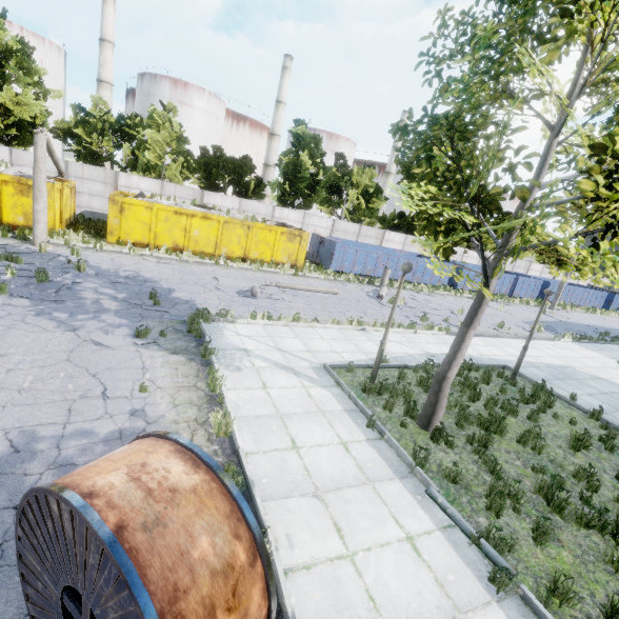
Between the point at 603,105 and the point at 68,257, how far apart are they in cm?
1736

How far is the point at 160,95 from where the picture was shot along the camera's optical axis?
46967 mm

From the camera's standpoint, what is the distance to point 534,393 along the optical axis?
1080 centimetres

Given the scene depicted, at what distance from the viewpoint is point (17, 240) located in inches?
593

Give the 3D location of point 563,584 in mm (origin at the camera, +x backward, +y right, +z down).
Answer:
(-4493, 3328, 3599)

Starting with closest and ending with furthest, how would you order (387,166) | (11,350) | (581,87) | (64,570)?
(64,570) → (581,87) → (11,350) → (387,166)

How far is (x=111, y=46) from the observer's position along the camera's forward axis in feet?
142

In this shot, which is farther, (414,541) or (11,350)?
(11,350)

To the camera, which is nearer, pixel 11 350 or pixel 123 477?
pixel 123 477

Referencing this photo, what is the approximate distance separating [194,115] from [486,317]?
48.7 meters

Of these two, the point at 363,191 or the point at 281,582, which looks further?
the point at 363,191

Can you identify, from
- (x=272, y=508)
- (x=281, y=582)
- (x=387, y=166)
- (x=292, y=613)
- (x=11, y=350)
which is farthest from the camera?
(x=387, y=166)

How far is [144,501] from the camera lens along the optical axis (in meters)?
2.33

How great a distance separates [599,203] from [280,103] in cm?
5678

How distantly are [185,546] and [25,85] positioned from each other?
30647 mm

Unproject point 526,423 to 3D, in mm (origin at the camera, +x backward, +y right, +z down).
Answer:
(-9104, 5822, 3050)

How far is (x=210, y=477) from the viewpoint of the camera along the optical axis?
105 inches

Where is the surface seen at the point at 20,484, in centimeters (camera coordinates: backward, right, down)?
(-442, -376, 228)

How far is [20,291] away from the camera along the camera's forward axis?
10018 millimetres

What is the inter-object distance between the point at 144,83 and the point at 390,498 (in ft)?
197

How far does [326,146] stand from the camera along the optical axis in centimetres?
5799

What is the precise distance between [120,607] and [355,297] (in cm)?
1754

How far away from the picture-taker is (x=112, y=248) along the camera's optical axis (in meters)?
17.0
